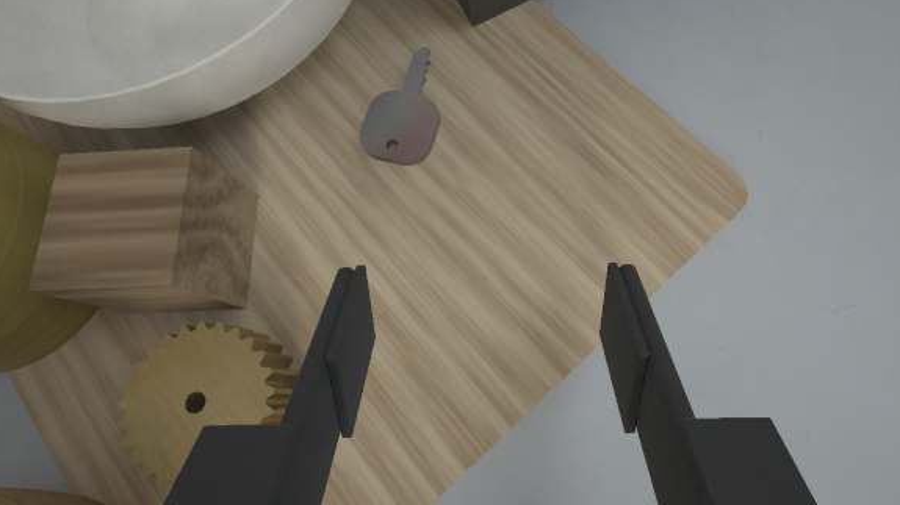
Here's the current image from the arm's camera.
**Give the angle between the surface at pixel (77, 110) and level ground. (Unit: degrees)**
88

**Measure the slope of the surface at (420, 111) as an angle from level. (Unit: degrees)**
0

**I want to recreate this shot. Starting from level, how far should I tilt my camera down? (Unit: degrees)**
73

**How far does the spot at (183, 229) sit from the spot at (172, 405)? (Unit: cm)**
5

